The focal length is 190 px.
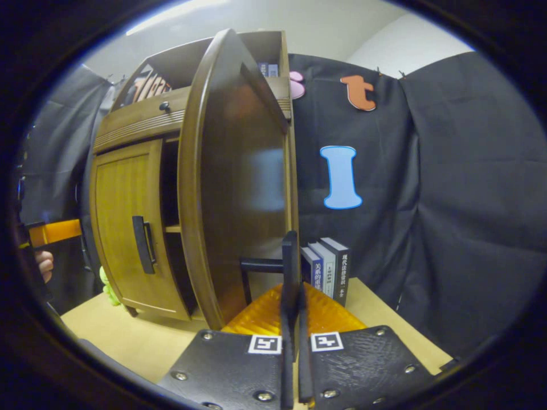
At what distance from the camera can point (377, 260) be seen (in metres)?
0.732

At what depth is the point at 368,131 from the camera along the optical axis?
0.728m

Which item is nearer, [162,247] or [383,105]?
[162,247]

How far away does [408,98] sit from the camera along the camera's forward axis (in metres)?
0.680

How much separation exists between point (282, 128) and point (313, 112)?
1.906 feet

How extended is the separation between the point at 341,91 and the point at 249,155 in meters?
0.905

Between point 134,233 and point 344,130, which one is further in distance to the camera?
point 344,130

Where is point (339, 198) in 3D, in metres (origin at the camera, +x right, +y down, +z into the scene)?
(0.273, -0.032, 0.723)

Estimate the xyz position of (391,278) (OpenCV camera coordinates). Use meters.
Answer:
(0.620, 0.446, 0.743)

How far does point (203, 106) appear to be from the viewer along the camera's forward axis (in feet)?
0.349

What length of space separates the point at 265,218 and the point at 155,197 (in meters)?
0.265

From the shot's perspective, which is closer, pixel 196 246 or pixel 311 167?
pixel 196 246

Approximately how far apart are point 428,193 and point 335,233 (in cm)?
54.1

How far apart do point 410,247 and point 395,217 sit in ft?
0.739

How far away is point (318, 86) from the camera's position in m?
0.737

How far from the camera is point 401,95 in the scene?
0.696 meters

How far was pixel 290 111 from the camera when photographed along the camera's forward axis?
0.332 metres

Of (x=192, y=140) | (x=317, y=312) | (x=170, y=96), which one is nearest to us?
(x=317, y=312)

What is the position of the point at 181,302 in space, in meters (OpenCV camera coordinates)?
(-0.228, 0.262, 0.338)

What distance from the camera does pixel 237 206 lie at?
16.3cm

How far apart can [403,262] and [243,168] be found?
3.235 feet

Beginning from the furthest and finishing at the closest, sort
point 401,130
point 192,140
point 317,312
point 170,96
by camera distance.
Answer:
1. point 401,130
2. point 170,96
3. point 192,140
4. point 317,312

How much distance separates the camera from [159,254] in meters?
0.327
